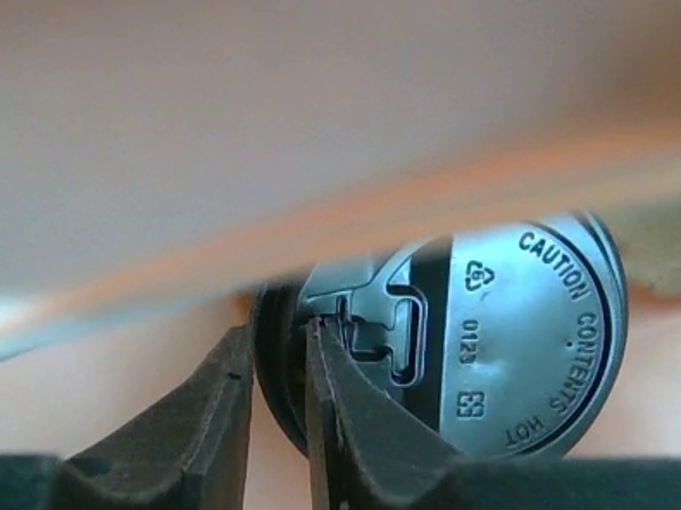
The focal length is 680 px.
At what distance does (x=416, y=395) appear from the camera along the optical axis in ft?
0.491

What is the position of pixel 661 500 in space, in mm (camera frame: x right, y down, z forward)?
(16, 12, 34)

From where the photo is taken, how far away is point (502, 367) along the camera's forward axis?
0.151m

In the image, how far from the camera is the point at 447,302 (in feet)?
0.481

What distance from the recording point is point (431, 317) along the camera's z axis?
0.482ft

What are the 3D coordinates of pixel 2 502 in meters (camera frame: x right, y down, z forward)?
(-0.017, 0.013, 0.033)

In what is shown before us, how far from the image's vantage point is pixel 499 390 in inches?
5.98

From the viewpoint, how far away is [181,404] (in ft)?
0.312

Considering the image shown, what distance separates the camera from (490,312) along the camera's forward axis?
14.8cm

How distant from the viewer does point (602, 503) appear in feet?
0.112

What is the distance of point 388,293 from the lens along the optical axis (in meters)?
0.144
